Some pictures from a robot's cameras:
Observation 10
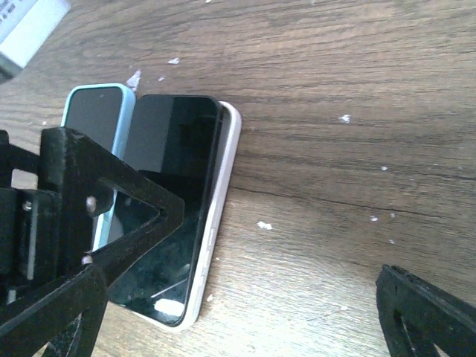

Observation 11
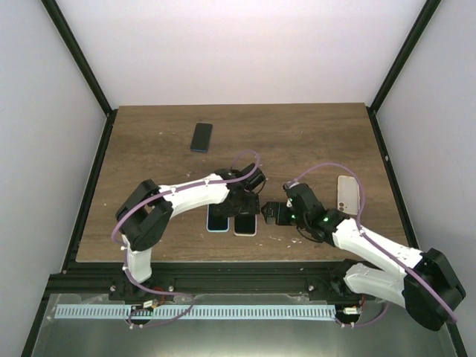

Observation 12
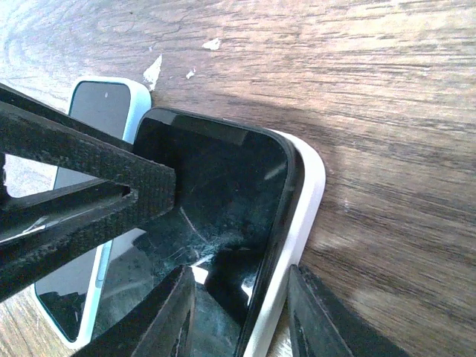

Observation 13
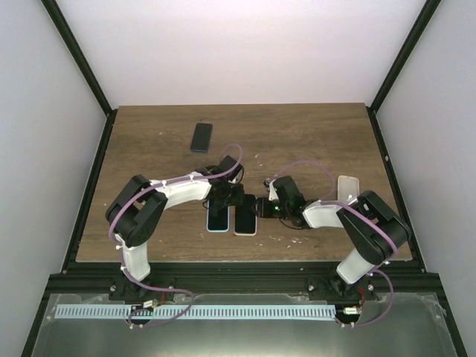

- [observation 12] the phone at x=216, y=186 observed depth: 4.0 in
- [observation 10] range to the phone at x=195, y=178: 7.2 in
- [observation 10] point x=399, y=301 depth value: 3.2 in
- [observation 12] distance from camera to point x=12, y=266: 3.0 in
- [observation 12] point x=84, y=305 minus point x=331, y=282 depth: 2.5 in
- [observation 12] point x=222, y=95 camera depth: 5.0 in
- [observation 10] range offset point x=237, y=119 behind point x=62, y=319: 4.5 in
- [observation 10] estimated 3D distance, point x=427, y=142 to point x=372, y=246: 2.3 in
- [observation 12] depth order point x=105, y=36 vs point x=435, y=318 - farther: point x=105, y=36
